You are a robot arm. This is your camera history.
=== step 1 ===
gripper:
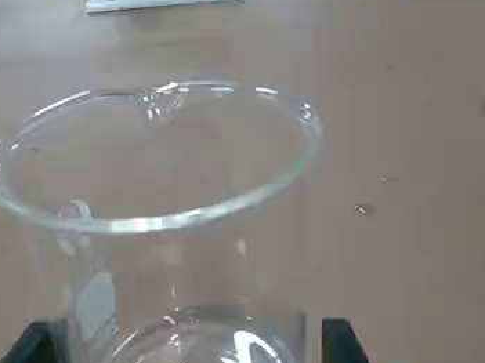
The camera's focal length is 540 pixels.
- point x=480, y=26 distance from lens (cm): 52.9
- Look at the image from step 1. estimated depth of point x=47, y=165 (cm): 13.5
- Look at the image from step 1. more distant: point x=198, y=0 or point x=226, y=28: point x=198, y=0
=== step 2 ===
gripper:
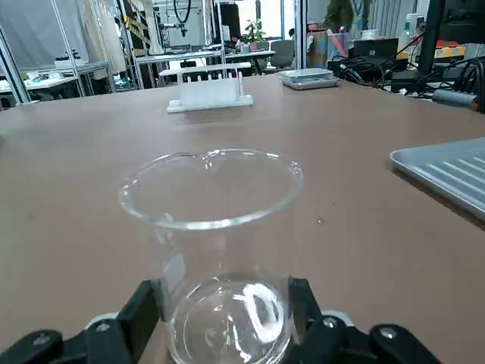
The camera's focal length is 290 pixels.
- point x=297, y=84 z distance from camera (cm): 88.2
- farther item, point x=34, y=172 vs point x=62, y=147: point x=62, y=147
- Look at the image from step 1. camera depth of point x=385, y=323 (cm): 20.2
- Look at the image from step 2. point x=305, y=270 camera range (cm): 20.8
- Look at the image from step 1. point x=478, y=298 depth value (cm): 21.0
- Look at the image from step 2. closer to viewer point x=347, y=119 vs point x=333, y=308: point x=333, y=308
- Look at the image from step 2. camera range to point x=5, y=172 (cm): 45.2
